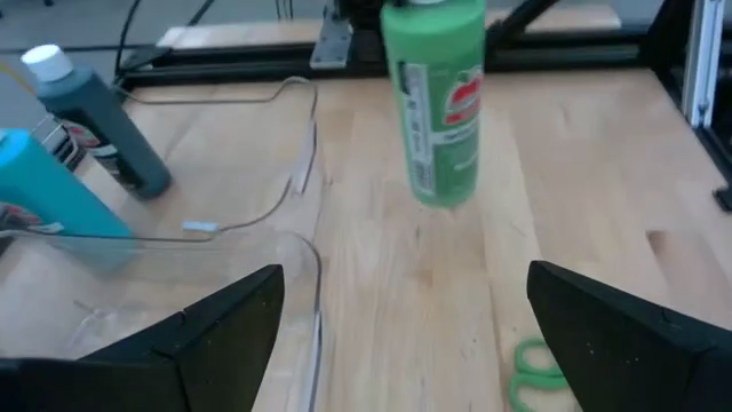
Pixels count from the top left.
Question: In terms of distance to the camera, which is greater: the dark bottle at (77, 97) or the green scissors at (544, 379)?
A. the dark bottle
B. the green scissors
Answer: A

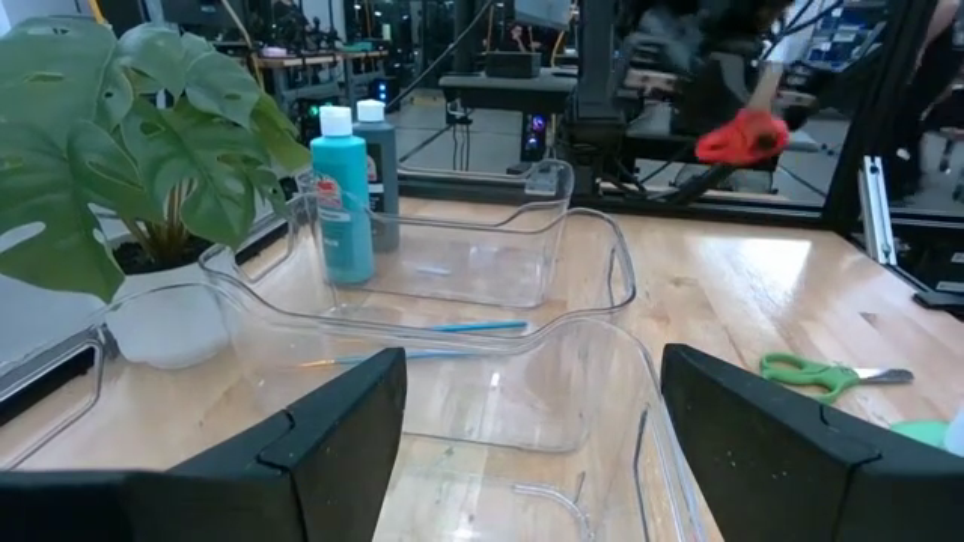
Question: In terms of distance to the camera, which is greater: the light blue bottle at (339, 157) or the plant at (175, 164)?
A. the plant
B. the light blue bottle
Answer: B

